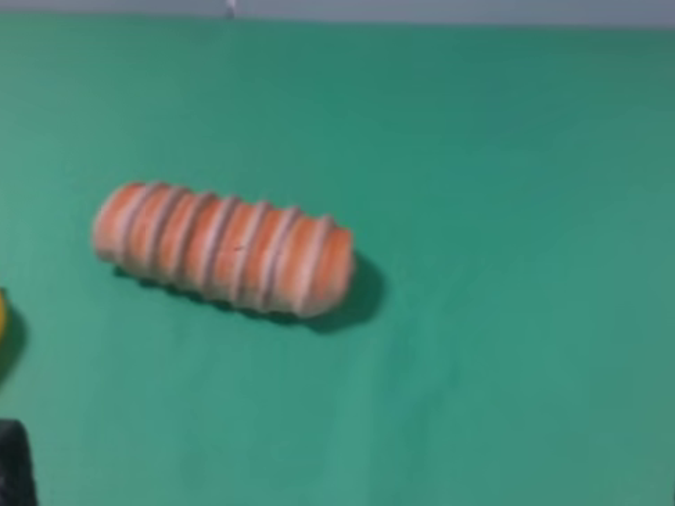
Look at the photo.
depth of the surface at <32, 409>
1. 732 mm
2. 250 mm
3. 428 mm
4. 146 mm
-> 3
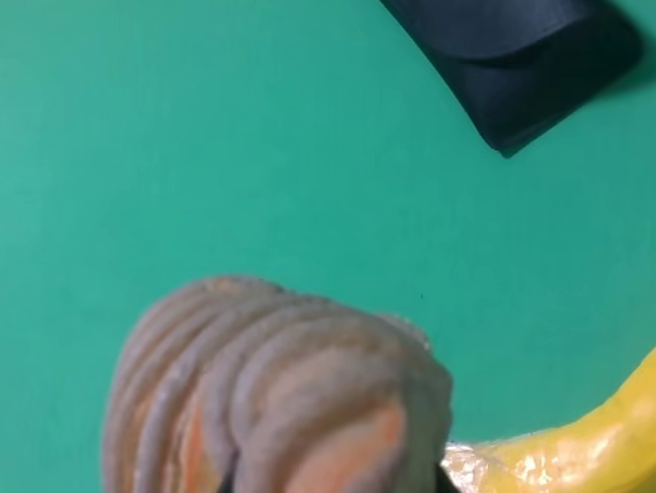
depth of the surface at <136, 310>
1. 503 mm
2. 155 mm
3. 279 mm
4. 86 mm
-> 1
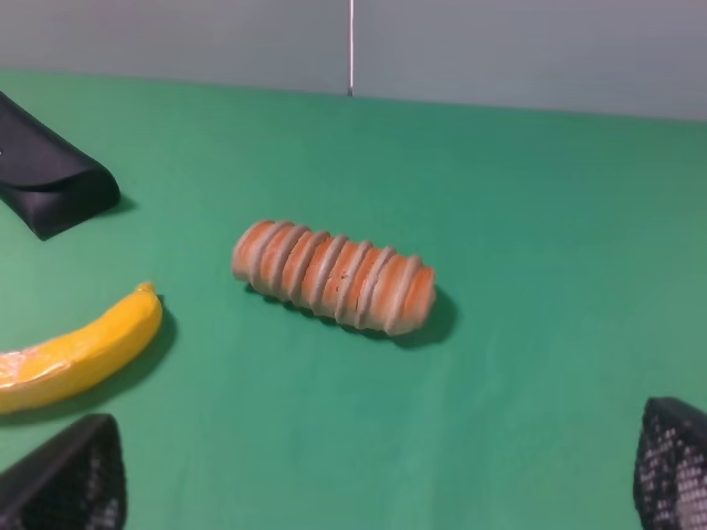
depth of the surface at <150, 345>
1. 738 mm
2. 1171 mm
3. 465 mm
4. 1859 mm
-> 3
